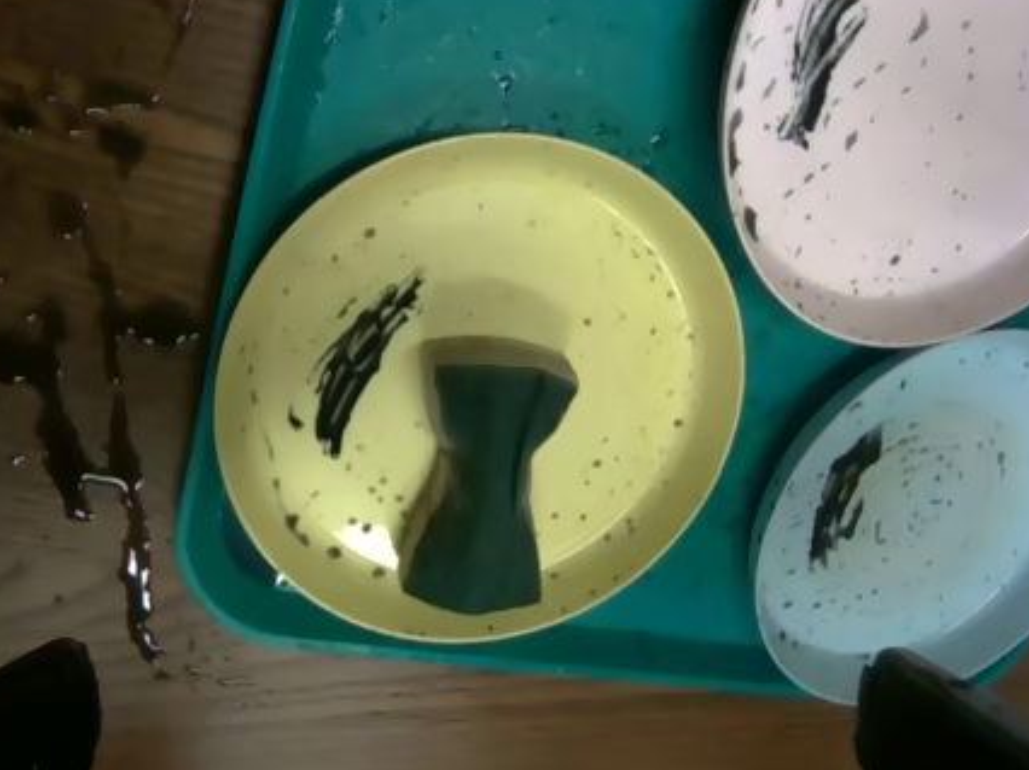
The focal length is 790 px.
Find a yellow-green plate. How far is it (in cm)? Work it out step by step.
Location: (559, 254)
Endpoints: (216, 388), (742, 388)
Size in the image = 742 − 216 = 526 px
Physical size ≈ 18.6 cm
Depth = focal length × physical size / size in the image = 790 × 18.6 / 526 = 27.9 cm
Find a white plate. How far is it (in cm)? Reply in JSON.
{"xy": [1020, 78], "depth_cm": 28.2}
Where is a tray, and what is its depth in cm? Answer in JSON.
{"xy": [423, 54], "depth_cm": 24.3}
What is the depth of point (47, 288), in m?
0.242
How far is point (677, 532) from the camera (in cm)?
30.6
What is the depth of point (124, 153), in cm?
23.5
